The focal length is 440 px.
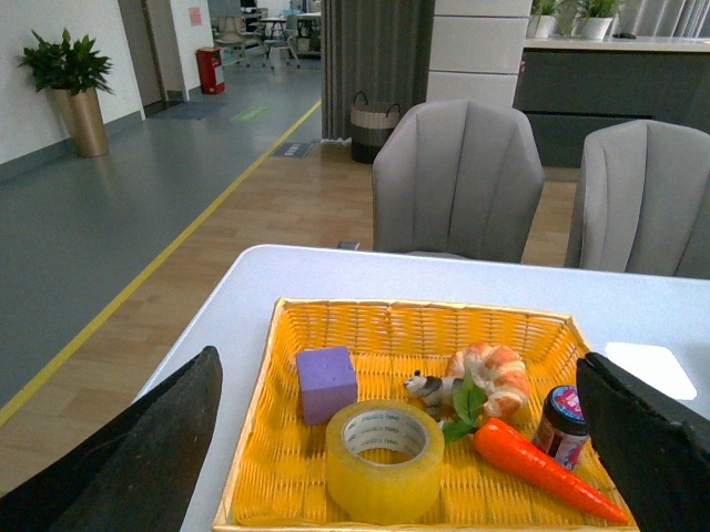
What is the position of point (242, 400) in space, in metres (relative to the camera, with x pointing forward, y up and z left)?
(0.533, -0.156, 0.135)

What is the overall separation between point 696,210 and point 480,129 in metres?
0.502

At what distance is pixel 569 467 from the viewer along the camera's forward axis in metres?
0.437

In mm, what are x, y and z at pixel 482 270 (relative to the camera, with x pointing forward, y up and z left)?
(824, 1, -238)

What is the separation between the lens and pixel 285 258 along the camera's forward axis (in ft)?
2.777

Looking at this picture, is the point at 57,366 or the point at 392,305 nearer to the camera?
the point at 392,305

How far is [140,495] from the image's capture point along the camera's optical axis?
0.070 m

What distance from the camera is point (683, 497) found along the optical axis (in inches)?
2.79

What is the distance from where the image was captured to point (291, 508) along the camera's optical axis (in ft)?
1.337

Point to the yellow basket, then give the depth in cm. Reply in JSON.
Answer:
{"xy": [422, 317], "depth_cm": 57.1}

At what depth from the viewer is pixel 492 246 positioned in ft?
3.527

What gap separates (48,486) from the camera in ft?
0.200

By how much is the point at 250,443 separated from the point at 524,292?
1.755 feet

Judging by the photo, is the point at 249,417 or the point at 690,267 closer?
the point at 249,417

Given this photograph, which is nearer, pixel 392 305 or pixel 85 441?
pixel 85 441

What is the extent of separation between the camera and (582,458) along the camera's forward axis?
454 mm

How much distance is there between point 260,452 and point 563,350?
387 millimetres

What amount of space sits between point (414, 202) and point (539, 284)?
409 mm
